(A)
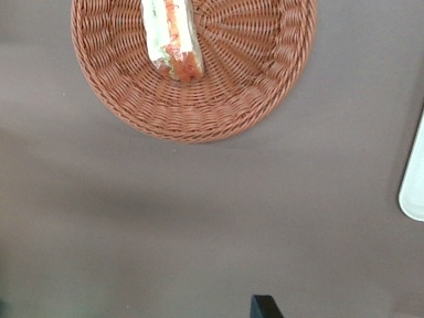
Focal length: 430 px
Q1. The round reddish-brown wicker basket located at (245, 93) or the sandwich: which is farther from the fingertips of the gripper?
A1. the round reddish-brown wicker basket

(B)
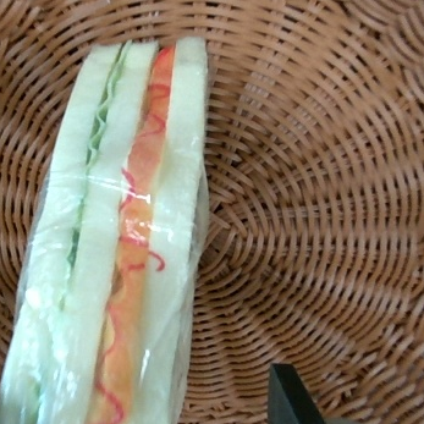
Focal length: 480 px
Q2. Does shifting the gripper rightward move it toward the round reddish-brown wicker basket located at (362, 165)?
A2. yes

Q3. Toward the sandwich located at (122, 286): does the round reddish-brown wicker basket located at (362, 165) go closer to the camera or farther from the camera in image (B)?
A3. closer

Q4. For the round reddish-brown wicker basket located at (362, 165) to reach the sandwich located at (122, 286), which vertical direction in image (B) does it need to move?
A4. down

